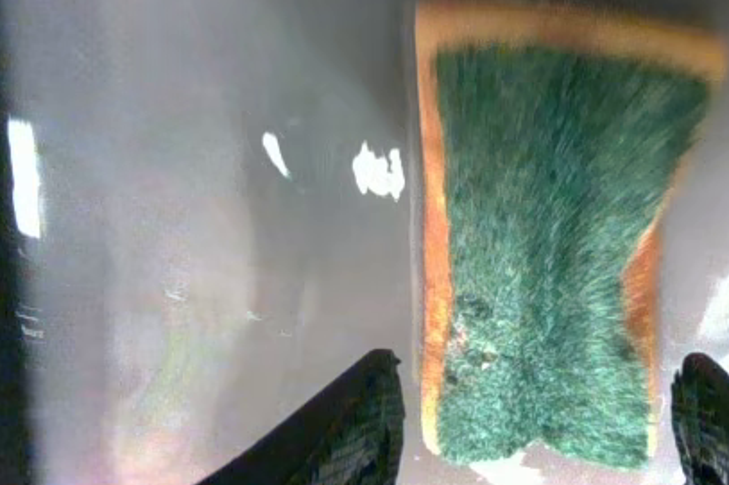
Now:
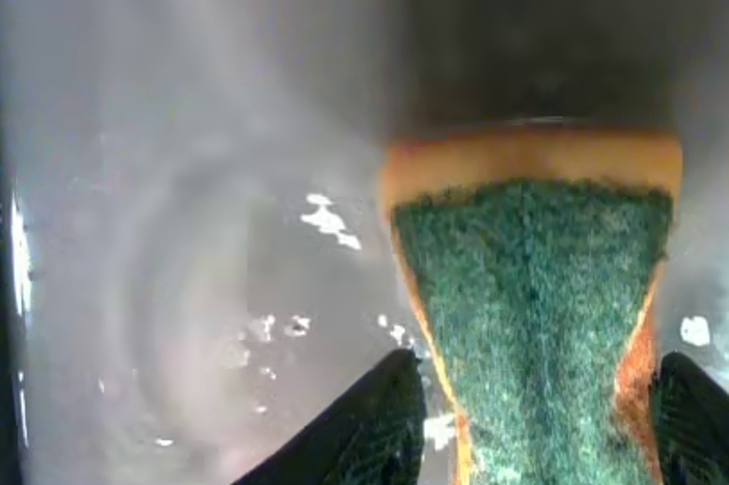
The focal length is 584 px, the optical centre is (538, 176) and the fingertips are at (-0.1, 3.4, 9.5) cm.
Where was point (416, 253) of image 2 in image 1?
[453, 102]
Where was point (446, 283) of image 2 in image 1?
[478, 142]
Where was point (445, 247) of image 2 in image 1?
[484, 101]
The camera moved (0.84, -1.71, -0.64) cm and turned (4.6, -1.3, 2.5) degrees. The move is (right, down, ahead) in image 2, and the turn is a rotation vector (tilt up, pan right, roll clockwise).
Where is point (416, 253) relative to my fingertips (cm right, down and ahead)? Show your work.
Match in image 1: (453, 102)
Lens distortion: small
With the camera's turn undone = (453, 102) rotated by (-4.6, 1.3, -2.5) degrees = (465, 153)
Disparity in y = 153 − 253 = -100 px
Pixels from centre = 153 − 176 = -23 px
Depth = (focal length × move down − pixels from centre × move ahead) ÷ disparity = (584 × (-1.71) − (-23) × (-0.64)) ÷ (-100) = (-998.64 − 14.72) ÷ (-100) = -1013.36 ÷ (-100) = 10.1 cm
Right of the camera = (x − centre x) × depth ÷ focal length = (416 − 538) × 10.1 ÷ 584 = -2.1 cm
Down from the camera = (y − centre y) × depth ÷ focal length = (253 − 176) × 10.1 ÷ 584 = 1.3 cm
From the fingertips = (right, down, depth) − fingertips = (-2.1, 1.3, 10.1) − (-0.1, 3.4, 9.5) = (-2.0, -2.1, 0.6) cm
Between the fingers? maybe
